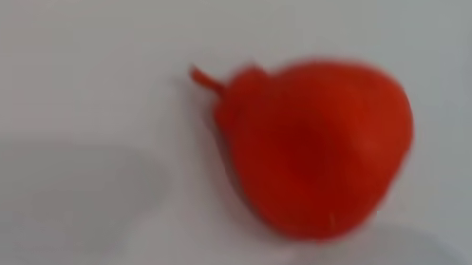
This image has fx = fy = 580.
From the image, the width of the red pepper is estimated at 78 mm.
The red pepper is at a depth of 230 mm.
